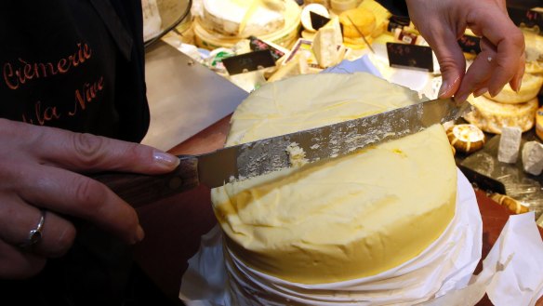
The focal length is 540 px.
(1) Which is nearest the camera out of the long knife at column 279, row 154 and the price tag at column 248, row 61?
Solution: long knife
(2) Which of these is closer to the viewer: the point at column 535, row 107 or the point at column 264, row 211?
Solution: point at column 264, row 211
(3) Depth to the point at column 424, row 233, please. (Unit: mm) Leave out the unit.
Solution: 521
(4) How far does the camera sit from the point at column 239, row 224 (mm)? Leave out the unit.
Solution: 530
